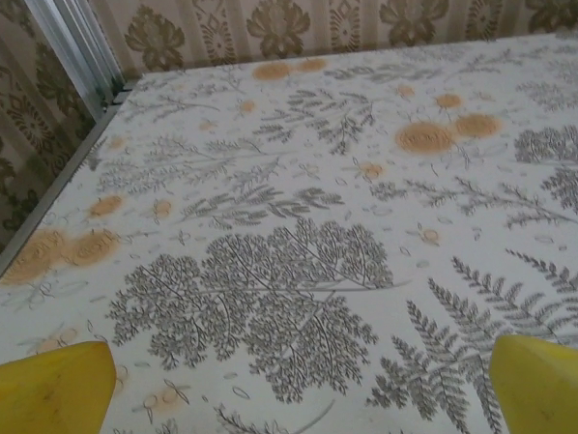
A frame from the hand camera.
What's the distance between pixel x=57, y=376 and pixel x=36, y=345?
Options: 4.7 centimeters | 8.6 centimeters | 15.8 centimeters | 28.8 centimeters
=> 15.8 centimeters
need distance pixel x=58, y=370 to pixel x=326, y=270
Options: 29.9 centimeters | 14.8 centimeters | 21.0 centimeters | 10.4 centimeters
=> 14.8 centimeters
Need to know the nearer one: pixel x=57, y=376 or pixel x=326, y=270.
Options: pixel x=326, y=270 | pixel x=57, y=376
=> pixel x=57, y=376
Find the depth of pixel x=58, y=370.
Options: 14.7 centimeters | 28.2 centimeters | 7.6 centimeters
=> 7.6 centimeters
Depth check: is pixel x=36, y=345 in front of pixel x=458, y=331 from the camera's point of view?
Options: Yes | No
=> No
